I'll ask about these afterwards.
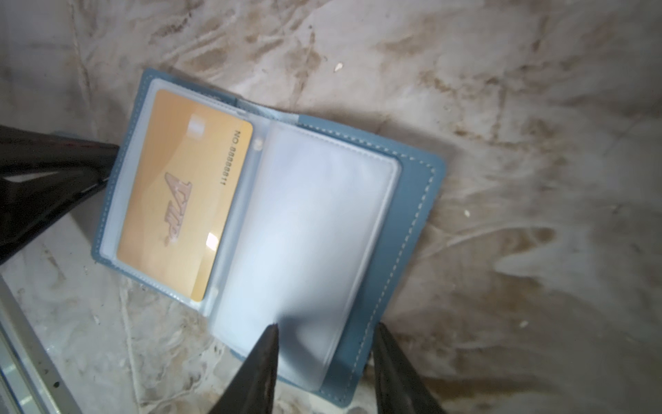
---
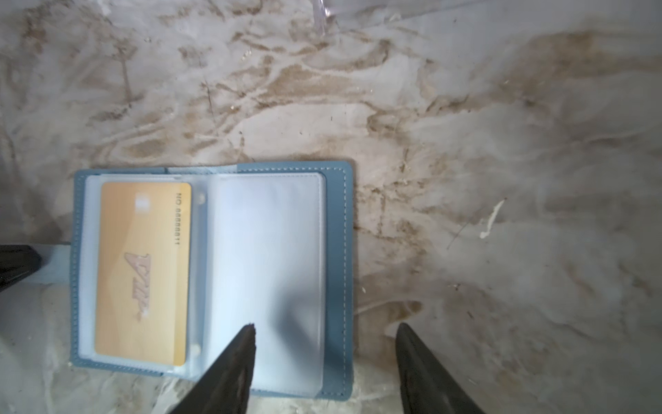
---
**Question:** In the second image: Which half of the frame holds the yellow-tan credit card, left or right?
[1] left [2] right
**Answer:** 1

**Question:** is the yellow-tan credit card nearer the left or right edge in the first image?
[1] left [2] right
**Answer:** 1

